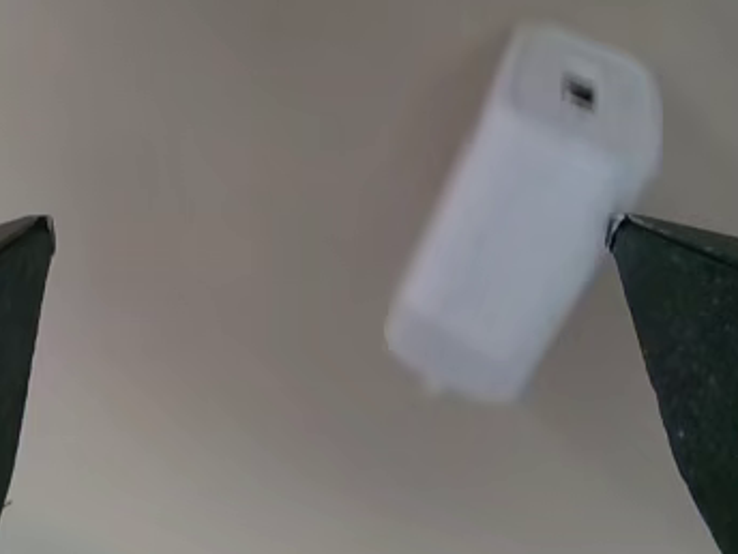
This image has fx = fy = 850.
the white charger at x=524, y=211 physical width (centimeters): 2.3
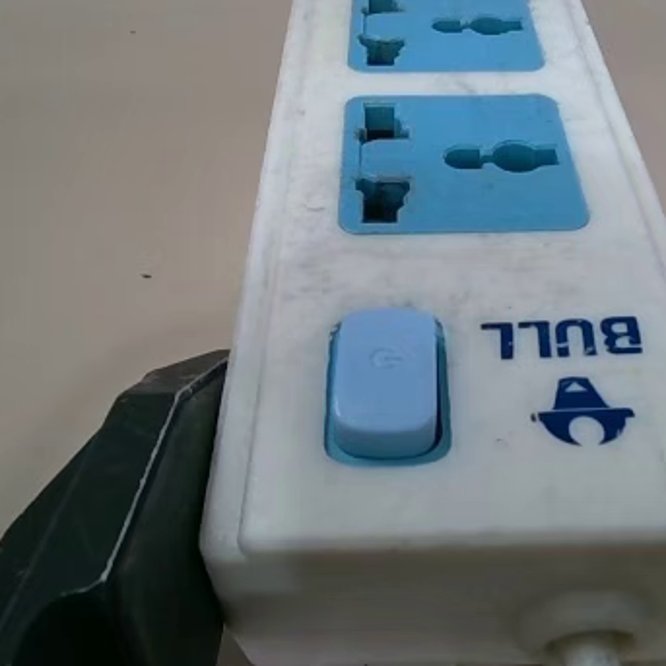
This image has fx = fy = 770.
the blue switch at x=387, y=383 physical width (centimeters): 1.1
